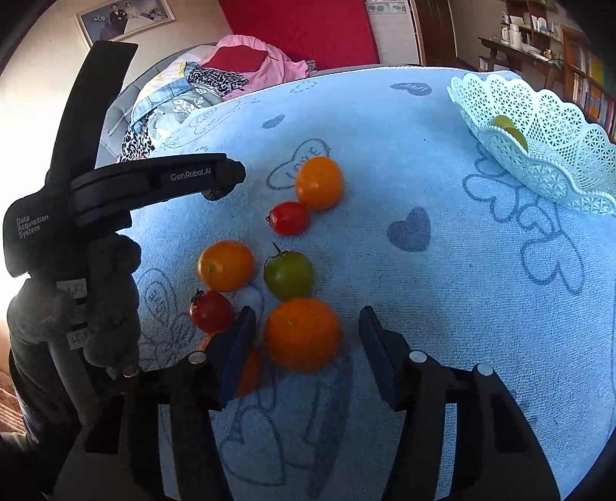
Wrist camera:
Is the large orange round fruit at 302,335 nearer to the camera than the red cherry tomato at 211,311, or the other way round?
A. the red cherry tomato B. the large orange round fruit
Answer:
B. the large orange round fruit
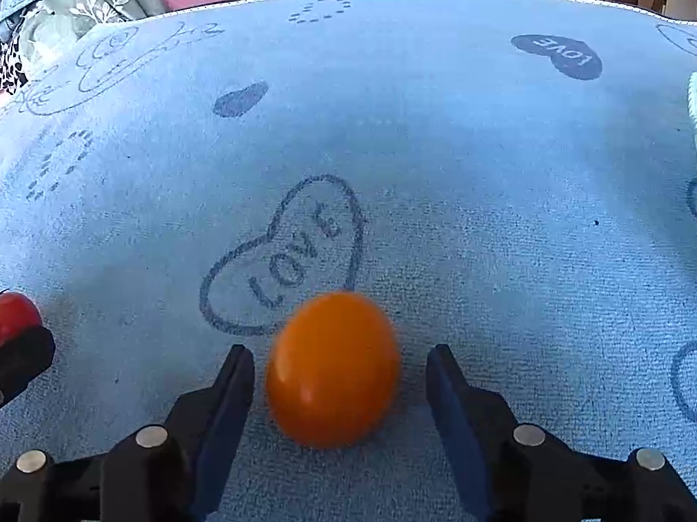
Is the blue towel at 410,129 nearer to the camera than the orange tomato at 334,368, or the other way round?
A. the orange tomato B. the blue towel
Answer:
A. the orange tomato
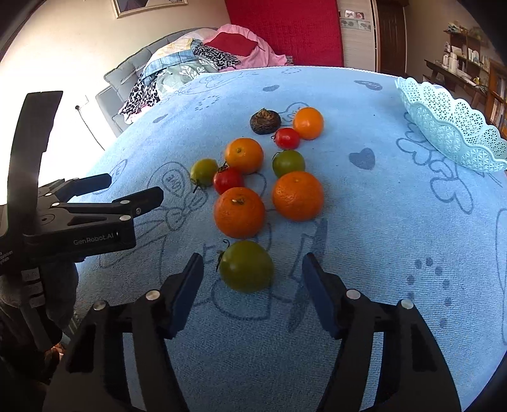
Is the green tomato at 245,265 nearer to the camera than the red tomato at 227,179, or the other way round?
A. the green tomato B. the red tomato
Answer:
A. the green tomato
